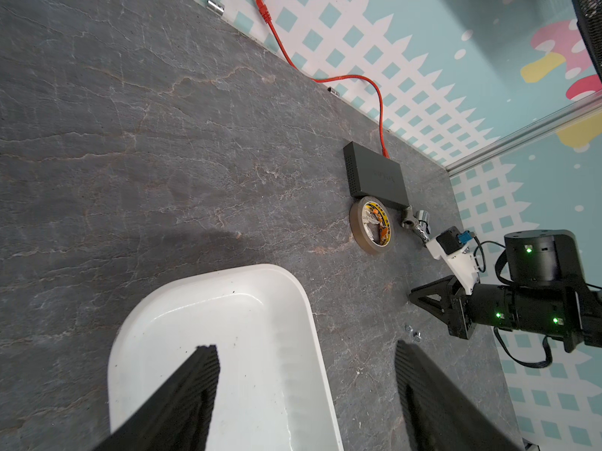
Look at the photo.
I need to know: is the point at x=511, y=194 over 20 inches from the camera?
yes
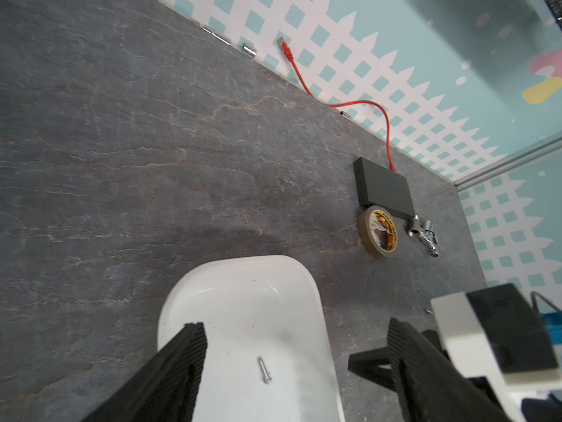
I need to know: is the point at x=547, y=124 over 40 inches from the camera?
no
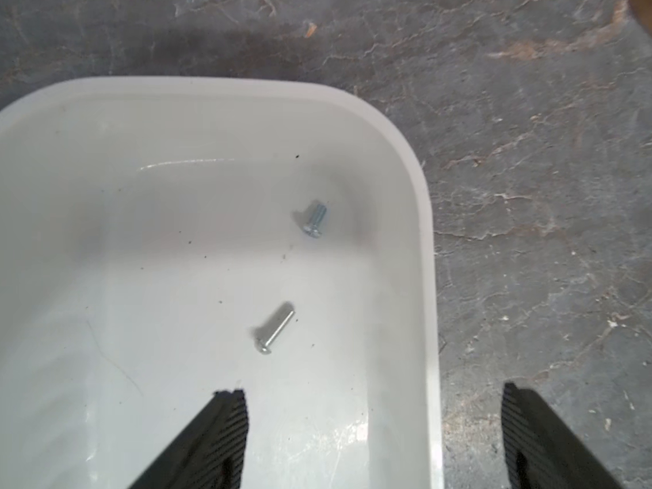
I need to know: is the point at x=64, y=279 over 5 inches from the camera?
yes
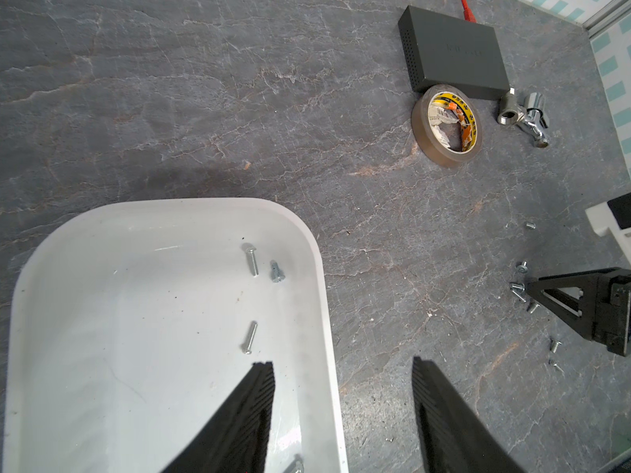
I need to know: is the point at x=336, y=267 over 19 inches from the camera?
no
